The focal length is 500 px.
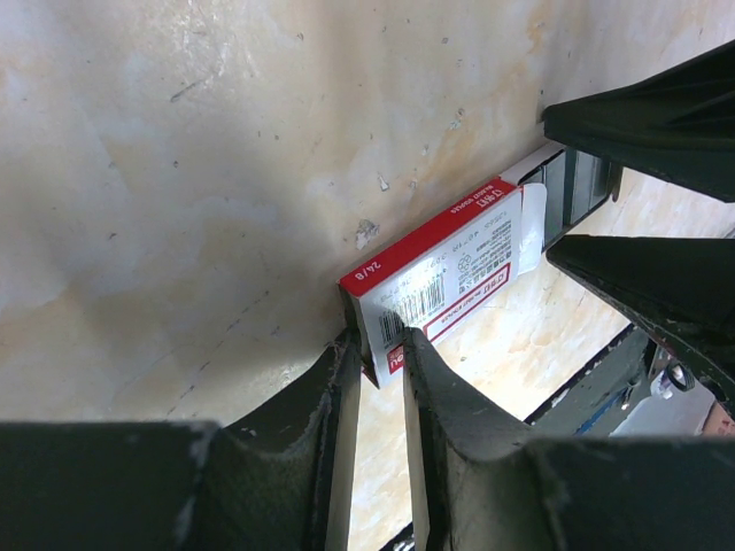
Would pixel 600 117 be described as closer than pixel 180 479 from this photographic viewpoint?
No

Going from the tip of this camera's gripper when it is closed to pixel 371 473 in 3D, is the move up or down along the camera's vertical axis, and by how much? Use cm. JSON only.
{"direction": "down", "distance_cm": 5.8}

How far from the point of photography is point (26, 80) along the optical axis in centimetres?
7.8

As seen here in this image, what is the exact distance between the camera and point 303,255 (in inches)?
5.01

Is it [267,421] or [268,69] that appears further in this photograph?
[268,69]

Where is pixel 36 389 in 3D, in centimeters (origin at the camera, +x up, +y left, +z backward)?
(-2.2, 6.5, -9.8)

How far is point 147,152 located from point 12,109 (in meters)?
0.02

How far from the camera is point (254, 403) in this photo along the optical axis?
0.14 meters

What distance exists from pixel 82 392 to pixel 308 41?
87mm

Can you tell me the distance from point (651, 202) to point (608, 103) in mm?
140

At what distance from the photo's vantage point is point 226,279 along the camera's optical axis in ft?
0.38

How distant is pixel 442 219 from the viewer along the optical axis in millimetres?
151

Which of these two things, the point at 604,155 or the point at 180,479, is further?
the point at 604,155

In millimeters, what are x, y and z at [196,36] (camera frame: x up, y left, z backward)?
(44, 31, -90)

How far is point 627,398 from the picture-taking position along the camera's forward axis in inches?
15.43

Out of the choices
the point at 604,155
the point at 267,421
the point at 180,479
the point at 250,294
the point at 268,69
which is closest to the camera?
the point at 180,479

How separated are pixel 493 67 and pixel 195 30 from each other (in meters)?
0.09

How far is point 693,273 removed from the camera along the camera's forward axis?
0.581ft

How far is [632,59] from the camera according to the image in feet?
0.64

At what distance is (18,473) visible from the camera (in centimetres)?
3.2

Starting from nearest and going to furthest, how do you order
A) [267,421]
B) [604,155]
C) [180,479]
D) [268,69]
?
[180,479] → [267,421] → [268,69] → [604,155]

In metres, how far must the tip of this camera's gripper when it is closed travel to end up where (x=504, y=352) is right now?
0.10

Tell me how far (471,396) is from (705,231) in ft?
1.21

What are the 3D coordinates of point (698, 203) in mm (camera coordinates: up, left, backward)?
(49, -225, -329)

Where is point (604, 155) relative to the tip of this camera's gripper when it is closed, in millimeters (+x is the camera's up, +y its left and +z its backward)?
(56, -69, -1)

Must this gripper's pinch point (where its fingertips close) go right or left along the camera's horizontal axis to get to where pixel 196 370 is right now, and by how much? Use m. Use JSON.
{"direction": "left", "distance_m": 0.045}
